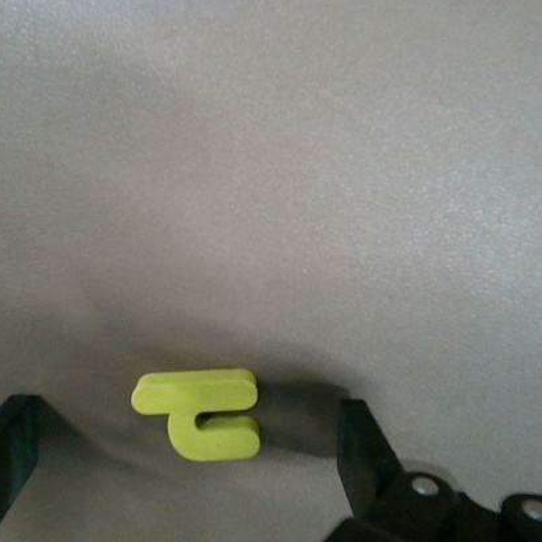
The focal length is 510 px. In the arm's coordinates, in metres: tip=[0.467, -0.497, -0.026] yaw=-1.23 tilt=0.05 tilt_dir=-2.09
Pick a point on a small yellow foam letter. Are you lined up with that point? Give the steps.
Small yellow foam letter: pixel (188, 395)
Where the gripper would land: (188, 424)
Offset right in the image: about 0.001 m
Offset up in the image: about 0.022 m
Image right, in the arm's axes = (cos(yaw), sin(yaw)) = (cos(-1.23), sin(-1.23)) = (0.334, -0.942)
Image up, in the arm's axes = (-sin(yaw), cos(yaw)) = (0.942, 0.334)
Move = offset right * image right + offset up * image up = 0.001 * (0.334, -0.942) + 0.022 * (0.942, 0.334) = (0.021, 0.006) m
Target = tip + move = (0.467, -0.497) + (0.021, 0.006) = (0.488, -0.491) m
Length of the move = sqrt(0.021^2 + 0.006^2) = 0.022 m
Lined up (within 0.02 m)? 0.022 >= 0.02, so no
